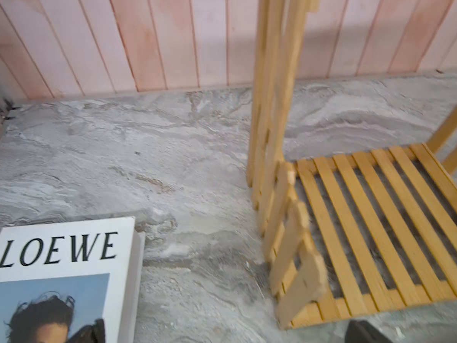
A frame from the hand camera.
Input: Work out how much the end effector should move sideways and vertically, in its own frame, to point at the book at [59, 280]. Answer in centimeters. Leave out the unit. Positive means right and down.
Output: [-18.2, 12.7]
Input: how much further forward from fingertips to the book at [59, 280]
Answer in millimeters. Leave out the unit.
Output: 147
